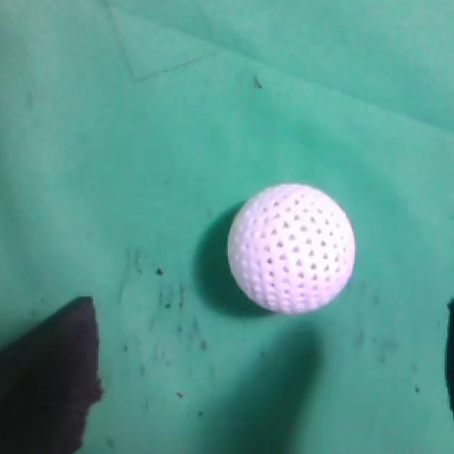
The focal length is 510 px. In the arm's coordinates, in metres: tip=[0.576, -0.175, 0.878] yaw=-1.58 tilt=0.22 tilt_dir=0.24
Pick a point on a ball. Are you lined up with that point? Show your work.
Ball: at (292, 242)
Going straight down, the gripper lands at: (271, 257)
Offset right in the picture ≈ 0.006 m
Offset up in the picture ≈ 0.005 m
Picture right, in the arm's axes = (cos(yaw), sin(yaw)) = (cos(-1.58), sin(-1.58)) = (-0.009, -1.000)
Picture up, in the arm's axes = (-sin(yaw), cos(yaw)) = (1.000, -0.009)
Move = offset right × picture right + offset up × picture up = 0.006 × (-0.009, -1.000) + 0.005 × (1.000, -0.009) = (0.005, -0.006) m
Target = tip + move = (0.576, -0.175) + (0.005, -0.006) = (0.581, -0.181) m
Length of the move = √(0.005² + (-0.006)²) = 0.008 m
Lined up (within 0.02 m)? 0.008 < 0.02, so yes
